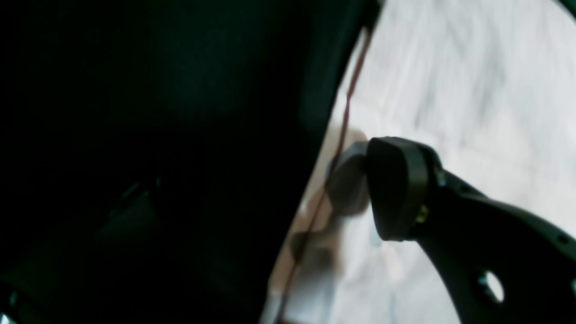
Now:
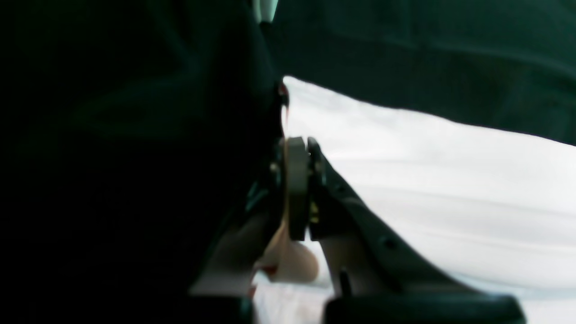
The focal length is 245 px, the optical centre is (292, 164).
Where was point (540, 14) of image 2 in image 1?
out of view
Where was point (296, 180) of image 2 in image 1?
moved
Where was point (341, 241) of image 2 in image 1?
on the gripper
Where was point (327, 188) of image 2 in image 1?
on the gripper
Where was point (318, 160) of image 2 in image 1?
on the gripper
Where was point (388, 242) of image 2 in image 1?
on the gripper
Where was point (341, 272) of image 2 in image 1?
on the gripper
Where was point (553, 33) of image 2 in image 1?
out of view
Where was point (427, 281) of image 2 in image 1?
on the gripper
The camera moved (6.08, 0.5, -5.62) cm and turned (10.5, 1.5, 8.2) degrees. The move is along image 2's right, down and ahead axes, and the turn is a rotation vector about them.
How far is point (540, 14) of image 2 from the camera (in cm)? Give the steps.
In image 1: out of view, so can't triangulate
Estimated depth ≈ 26.5 cm
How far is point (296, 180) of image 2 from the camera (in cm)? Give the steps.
In image 1: it moved, so can't triangulate
Estimated depth ≈ 9.8 cm
